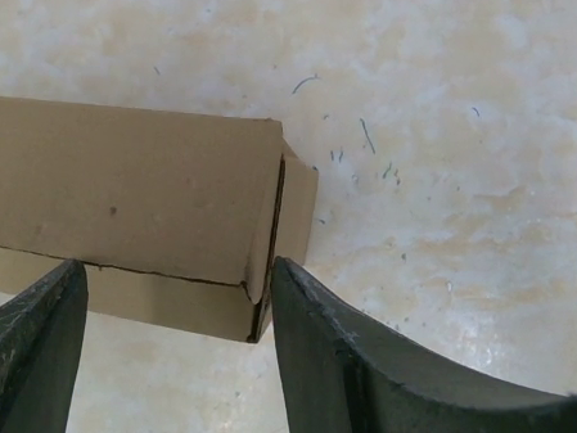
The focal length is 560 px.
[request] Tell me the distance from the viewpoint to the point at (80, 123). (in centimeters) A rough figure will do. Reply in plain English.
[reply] From the viewpoint of this photo, the point at (80, 123) is 18cm away.
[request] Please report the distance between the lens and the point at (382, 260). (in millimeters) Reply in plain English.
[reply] The point at (382, 260) sits 356mm from the camera.
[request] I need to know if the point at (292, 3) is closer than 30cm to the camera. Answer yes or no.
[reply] No.
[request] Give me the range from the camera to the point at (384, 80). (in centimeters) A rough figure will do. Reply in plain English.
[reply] The camera is separated from the point at (384, 80) by 37cm.
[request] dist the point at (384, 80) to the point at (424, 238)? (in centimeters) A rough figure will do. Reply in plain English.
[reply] Straight-line distance, the point at (384, 80) to the point at (424, 238): 10cm.
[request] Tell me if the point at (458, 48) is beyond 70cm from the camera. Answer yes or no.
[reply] No.
